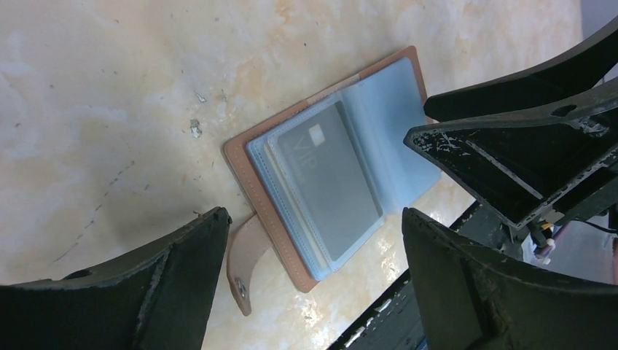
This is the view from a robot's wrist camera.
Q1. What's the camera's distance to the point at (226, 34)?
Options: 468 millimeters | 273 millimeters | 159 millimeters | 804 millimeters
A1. 159 millimeters

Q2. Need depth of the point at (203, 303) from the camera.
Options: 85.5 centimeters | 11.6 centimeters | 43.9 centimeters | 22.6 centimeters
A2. 11.6 centimeters

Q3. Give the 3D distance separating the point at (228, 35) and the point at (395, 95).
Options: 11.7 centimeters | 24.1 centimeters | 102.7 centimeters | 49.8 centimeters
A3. 11.7 centimeters

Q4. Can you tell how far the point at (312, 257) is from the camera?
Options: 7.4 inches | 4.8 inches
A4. 7.4 inches

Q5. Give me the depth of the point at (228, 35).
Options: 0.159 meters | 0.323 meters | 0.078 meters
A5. 0.159 meters

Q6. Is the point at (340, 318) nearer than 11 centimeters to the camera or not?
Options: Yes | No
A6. No

